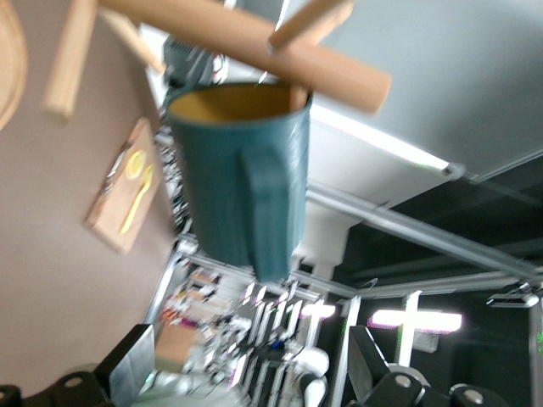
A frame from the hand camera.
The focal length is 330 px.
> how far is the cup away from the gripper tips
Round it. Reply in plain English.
The cup is 0.08 metres away.
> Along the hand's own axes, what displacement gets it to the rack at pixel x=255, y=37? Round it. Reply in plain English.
0.00 metres to the right, 0.15 metres up and 0.01 metres forward in the gripper frame.
